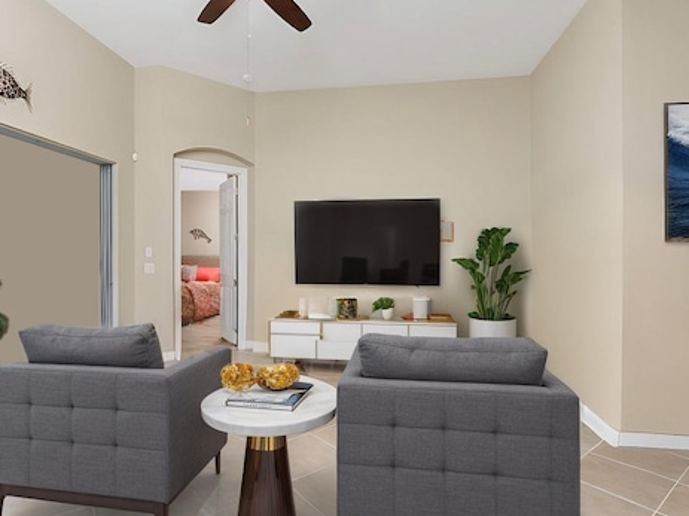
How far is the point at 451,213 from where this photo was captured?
17.4ft

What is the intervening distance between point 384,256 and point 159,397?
365 cm

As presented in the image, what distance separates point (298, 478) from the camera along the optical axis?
2623 mm

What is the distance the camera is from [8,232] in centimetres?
344

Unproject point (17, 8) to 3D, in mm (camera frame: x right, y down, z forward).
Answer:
(-2363, -1804, 3315)

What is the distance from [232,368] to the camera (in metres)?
2.11

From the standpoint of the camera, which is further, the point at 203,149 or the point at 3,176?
the point at 203,149

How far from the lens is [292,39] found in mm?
4232

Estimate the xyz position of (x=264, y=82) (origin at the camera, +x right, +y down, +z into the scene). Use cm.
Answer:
(-92, -200, 528)

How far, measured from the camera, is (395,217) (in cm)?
530

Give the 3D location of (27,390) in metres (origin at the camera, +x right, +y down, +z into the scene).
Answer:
(-1.36, 0.57, 1.99)

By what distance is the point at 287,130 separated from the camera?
559 cm

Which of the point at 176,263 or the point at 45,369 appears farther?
the point at 176,263

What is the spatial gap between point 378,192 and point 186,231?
6.14 meters

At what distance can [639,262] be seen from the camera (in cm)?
303

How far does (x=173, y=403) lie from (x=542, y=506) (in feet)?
4.81

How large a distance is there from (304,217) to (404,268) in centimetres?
129

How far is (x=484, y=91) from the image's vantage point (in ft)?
17.1

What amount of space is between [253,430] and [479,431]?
0.83 m

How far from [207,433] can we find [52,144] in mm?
2904

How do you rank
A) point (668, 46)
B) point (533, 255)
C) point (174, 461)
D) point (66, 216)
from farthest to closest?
point (533, 255), point (66, 216), point (668, 46), point (174, 461)

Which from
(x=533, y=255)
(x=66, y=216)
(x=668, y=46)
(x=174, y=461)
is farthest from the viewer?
(x=533, y=255)

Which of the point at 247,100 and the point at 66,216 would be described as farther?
the point at 247,100
